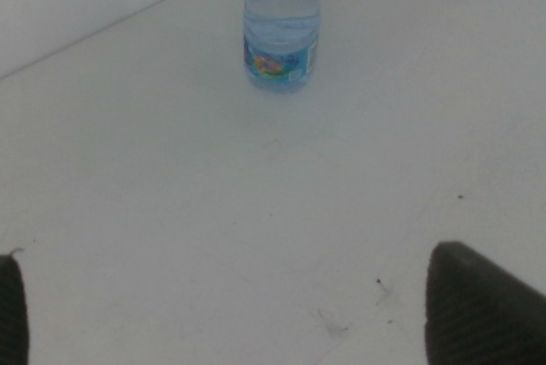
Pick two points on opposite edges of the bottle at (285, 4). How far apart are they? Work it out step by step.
Real size ≈ 5.8 cm
Endpoints: (246, 4), (318, 4)
Apparent size = 318 - 246 = 72 px
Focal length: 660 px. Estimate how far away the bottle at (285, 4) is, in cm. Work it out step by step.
Distance = focal length × real size / apparent size = 660 × 5.8 / 72 = 53.2 cm
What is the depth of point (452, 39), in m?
0.620
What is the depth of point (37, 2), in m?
0.614
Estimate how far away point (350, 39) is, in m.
0.633
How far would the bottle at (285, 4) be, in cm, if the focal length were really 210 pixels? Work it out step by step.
Distance = focal length × real size / apparent size = 210 × 5.8 / 72 = 16.9 cm
